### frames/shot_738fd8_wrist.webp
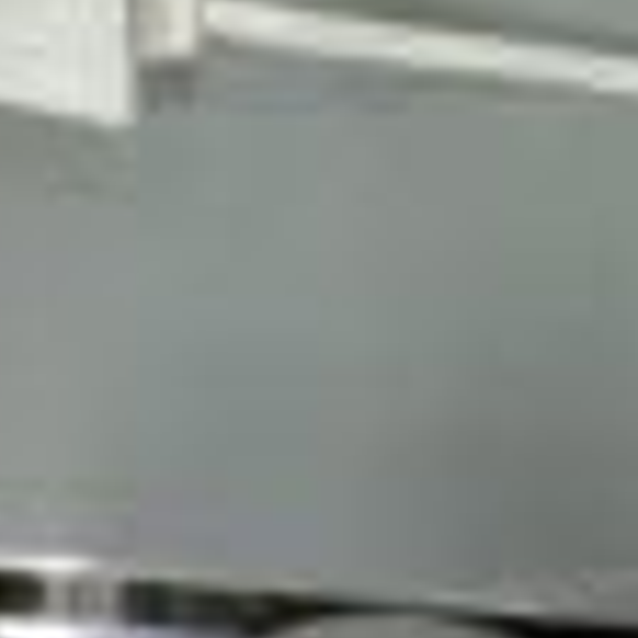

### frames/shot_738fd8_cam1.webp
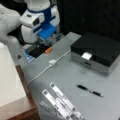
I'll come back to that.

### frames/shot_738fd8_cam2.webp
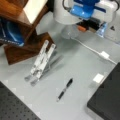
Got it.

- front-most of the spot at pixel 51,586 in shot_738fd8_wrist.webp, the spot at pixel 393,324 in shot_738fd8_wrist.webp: The spot at pixel 393,324 in shot_738fd8_wrist.webp.
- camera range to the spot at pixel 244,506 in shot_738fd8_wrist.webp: 371 mm.
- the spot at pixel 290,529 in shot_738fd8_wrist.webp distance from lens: 373 mm.
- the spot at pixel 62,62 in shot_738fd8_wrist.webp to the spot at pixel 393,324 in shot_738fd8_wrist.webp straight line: 87 mm.
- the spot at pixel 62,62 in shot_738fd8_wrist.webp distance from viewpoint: 300 mm.
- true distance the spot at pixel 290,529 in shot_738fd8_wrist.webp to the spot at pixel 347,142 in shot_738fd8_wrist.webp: 91 mm.
